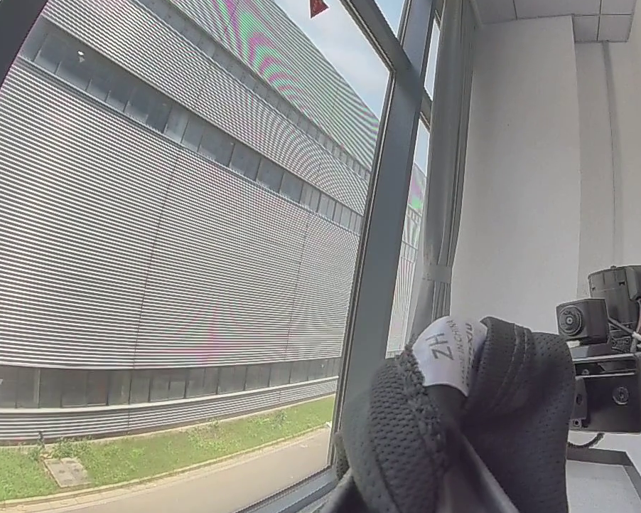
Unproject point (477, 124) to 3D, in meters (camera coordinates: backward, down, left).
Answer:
(-1.987, -0.788, -0.911)

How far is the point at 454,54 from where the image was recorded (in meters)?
1.83

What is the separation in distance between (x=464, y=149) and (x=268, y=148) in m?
1.24

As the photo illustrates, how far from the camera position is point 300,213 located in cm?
119.1

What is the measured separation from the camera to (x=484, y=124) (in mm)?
1962

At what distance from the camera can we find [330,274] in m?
1.33

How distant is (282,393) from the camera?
115.5 centimetres

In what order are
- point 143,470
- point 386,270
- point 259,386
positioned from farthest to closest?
point 386,270
point 259,386
point 143,470

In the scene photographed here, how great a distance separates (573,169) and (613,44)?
117.9 centimetres

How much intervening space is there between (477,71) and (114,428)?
2.49 metres

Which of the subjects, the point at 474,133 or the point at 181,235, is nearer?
the point at 181,235

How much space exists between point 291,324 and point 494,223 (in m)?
1.25

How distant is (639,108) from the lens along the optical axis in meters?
1.62

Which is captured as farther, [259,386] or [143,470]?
[259,386]

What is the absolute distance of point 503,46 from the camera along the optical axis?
6.561ft

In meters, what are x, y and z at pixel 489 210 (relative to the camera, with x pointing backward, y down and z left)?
(-1.841, -0.241, -0.898)

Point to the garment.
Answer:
(498,398)

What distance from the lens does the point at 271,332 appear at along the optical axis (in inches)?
43.78
